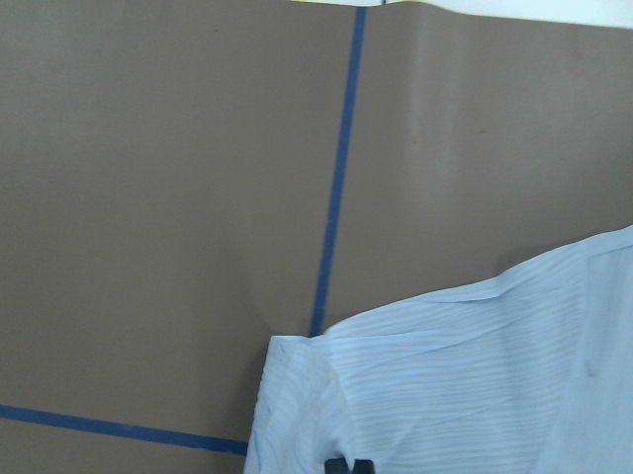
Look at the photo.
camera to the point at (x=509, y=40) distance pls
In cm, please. 42.7 cm.
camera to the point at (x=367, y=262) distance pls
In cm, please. 38.4 cm.
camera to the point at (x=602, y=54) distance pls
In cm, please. 42.1 cm.
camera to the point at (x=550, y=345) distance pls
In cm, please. 34.2 cm.
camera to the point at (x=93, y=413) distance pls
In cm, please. 36.1 cm.
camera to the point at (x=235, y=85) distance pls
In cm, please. 42.2 cm.
